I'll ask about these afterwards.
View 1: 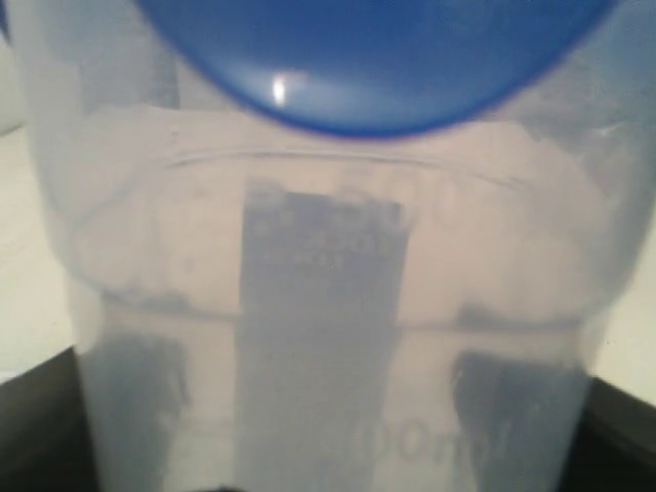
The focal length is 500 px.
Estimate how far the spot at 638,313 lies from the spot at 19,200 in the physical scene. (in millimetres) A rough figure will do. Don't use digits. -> four hundred fifty-six millimetres
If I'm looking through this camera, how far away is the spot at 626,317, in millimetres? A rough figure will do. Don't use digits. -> two hundred ninety-nine millimetres
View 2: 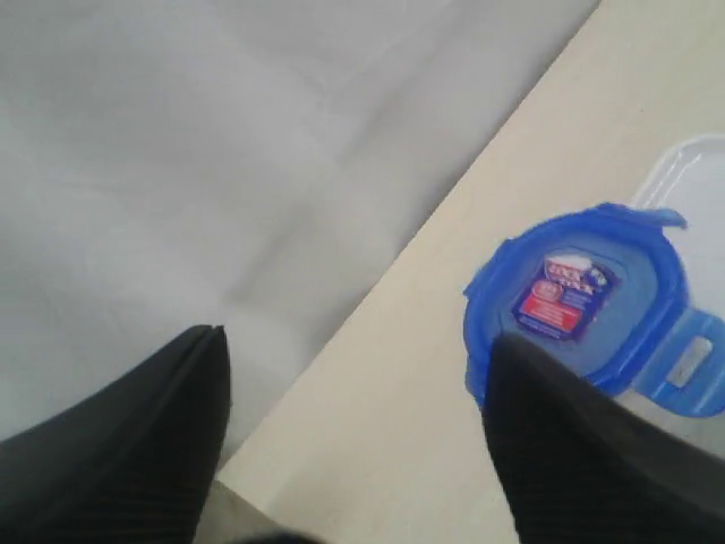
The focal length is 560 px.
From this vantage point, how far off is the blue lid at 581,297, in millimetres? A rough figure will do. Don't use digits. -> two hundred nineteen millimetres
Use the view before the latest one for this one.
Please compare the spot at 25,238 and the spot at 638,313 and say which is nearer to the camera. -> the spot at 638,313
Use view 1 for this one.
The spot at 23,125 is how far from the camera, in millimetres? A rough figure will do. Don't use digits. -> six hundred twenty millimetres
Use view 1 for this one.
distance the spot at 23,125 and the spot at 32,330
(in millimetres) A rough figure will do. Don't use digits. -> four hundred fifty millimetres
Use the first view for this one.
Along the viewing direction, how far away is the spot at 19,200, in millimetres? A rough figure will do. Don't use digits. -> four hundred seventeen millimetres
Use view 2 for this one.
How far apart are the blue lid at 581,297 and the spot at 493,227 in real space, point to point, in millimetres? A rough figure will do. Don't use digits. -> three hundred fifty-nine millimetres
